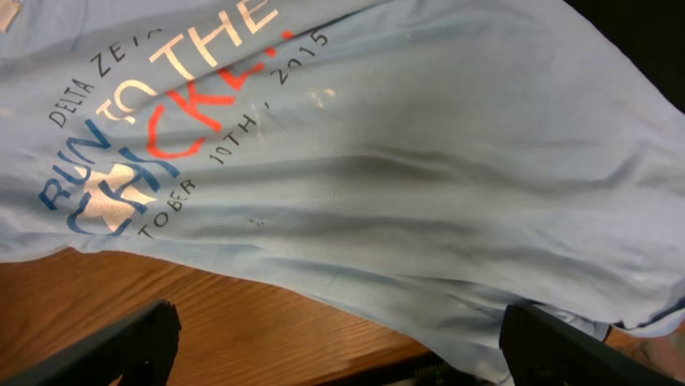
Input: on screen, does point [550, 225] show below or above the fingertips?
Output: above
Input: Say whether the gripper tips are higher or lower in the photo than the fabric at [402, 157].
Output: lower
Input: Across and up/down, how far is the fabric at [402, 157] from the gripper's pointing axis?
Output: 5.2 centimetres to the right, then 2.4 centimetres down
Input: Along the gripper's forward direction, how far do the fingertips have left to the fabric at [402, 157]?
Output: 20.8 centimetres
